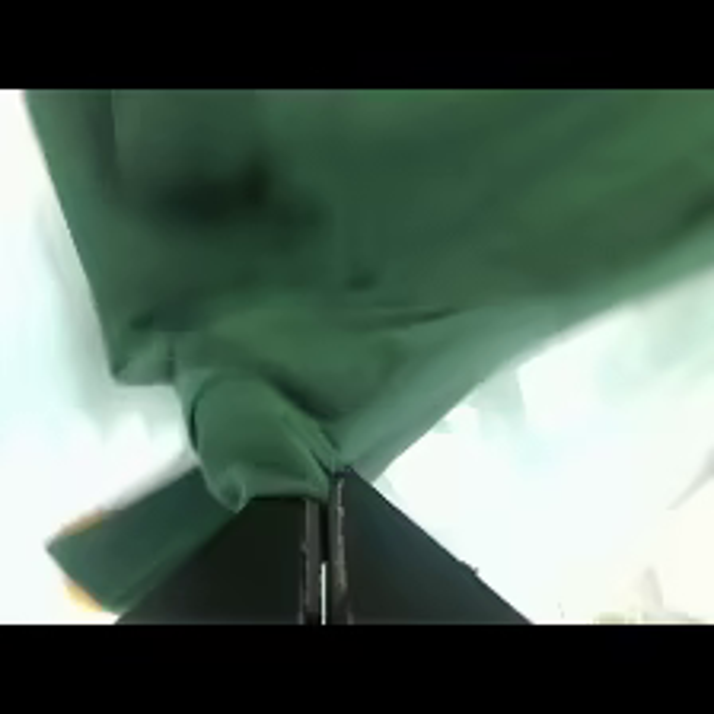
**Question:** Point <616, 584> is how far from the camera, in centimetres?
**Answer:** Roughly 50.9 cm.

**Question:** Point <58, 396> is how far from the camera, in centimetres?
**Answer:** Roughly 31.6 cm.

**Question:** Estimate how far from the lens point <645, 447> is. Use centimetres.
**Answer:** Roughly 51.5 cm.

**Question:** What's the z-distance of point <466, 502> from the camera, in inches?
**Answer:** Roughly 17.3 in.

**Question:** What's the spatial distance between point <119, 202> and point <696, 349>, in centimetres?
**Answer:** Roughly 40.9 cm.

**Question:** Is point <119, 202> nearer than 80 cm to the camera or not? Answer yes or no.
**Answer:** Yes.

